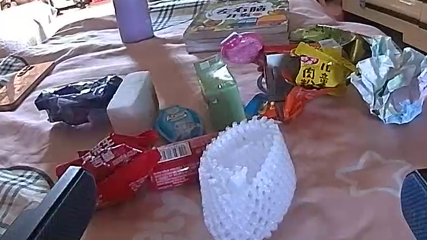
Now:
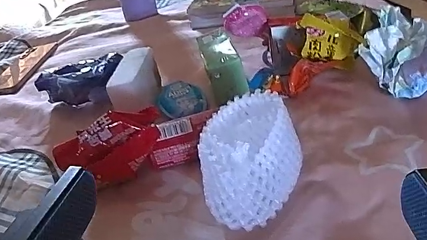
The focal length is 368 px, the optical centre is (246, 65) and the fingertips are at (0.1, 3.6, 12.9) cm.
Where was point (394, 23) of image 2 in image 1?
[385, 53]
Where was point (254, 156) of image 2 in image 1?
[251, 180]
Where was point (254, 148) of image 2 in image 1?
[251, 172]
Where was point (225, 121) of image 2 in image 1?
[223, 146]
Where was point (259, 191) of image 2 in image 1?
[255, 213]
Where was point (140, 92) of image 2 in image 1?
[139, 116]
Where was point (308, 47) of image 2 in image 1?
[302, 75]
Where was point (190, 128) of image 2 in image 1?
[189, 151]
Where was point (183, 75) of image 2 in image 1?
[181, 99]
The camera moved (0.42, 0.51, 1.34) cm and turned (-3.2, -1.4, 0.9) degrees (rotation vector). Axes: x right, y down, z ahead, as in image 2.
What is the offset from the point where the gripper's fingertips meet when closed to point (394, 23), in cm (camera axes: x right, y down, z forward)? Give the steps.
In image 1: (385, 53)
Lens distortion: too large to triangulate
Estimated depth ~ 30.6 cm
Right of the camera ~ 13.2 cm
Down from the camera ~ -3.7 cm
From the fingertips = (right, down, depth) - fingertips = (13.2, -3.7, 30.6) - (0.1, 3.6, 12.9) = (13.1, -7.3, 17.7) cm
Is that point where the fingertips would close? no
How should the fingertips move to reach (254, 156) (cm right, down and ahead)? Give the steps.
In image 1: (251, 180)
Lens distortion: small
Without the rotation = (251, 180) rotated by (3.2, 1.4, -0.9) degrees = (261, 158)
Disparity in x = 261 - 254 = 7 px, too small to triangulate
Estimated depth ~ 20.3 cm
Right of the camera = (x - centre x) * depth / focal length = (254 - 246) * 20.3 / 368 = 0.4 cm
Down from the camera = (y - centre y) * depth / focal length = (156 - 65) * 20.3 / 368 = 5.0 cm
From the fingertips = (right, down, depth) - fingertips = (0.4, 5.0, 20.3) - (0.1, 3.6, 12.9) = (0.3, 1.4, 7.4) cm
Is that point where the fingertips would close? no
